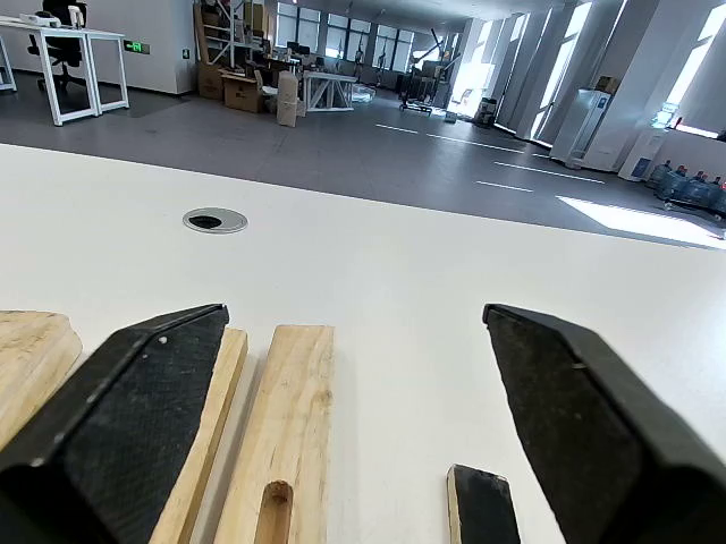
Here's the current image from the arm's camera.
Q: Which one's nearer, the spot at pixel (546, 321) or the spot at pixel (196, 248)?
A: The spot at pixel (546, 321)
Q: distance from camera to the spot at pixel (284, 439), in centimetres? A rough figure will do.
A: About 14 centimetres
Q: Could you estimate how much farther the spot at pixel (168, 292) is from the camera than the spot at pixel (276, 499), in centimetres? A rough figure will do.
A: About 11 centimetres
Q: Quick one: depth of the spot at pixel (242, 402), in centimetres? A rough figure will do.
A: About 17 centimetres
